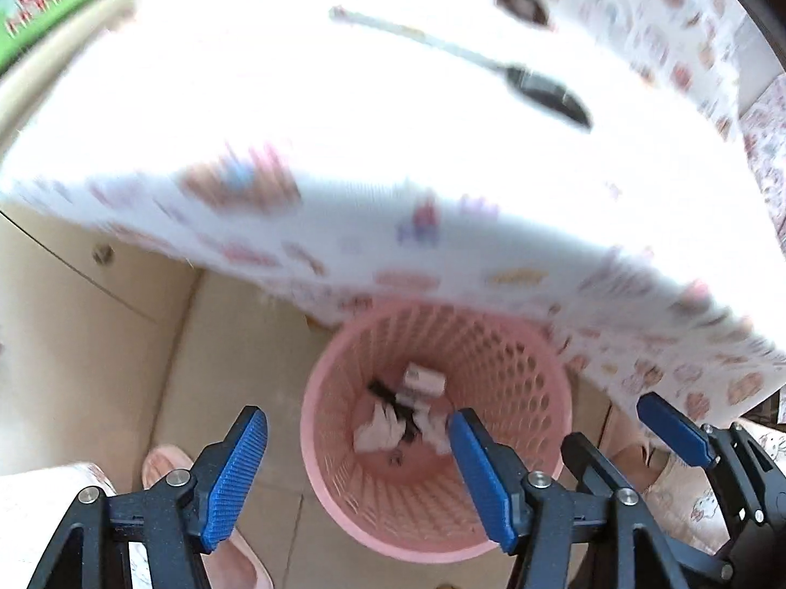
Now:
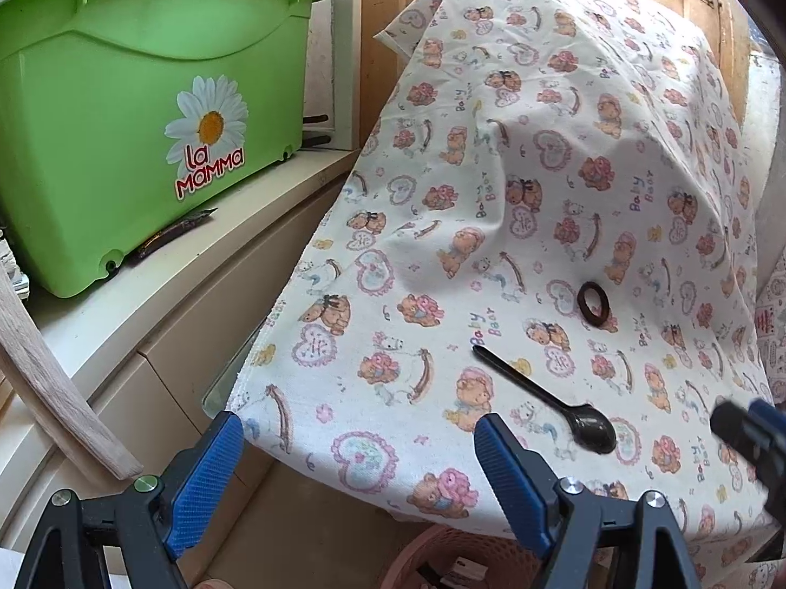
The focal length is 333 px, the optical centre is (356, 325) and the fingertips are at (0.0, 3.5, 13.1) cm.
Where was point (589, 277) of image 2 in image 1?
out of view
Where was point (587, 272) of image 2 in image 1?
out of view
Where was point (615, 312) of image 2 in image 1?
[556, 22]
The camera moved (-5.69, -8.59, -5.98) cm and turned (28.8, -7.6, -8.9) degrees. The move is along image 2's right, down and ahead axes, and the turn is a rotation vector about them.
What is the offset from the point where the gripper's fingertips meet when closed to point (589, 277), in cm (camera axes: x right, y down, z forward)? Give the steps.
Match in image 1: out of view, so can't triangulate
Estimated depth ≈ 23.6 cm
Right of the camera ≈ 20.3 cm
Down from the camera ≈ -4.2 cm
Offset = (right, down, depth) − fingertips = (20.3, -4.2, 23.6) − (0.0, 3.5, 13.1) = (20.3, -7.7, 10.5) cm
Is that point where the fingertips would close? no
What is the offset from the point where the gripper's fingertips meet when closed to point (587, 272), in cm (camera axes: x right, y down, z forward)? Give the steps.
Match in image 1: out of view, so can't triangulate
Estimated depth ≈ 23.6 cm
Right of the camera ≈ 20.1 cm
Down from the camera ≈ -4.6 cm
Offset = (right, down, depth) − fingertips = (20.1, -4.6, 23.6) − (0.0, 3.5, 13.1) = (20.1, -8.1, 10.5) cm
Is that point where the fingertips would close? no
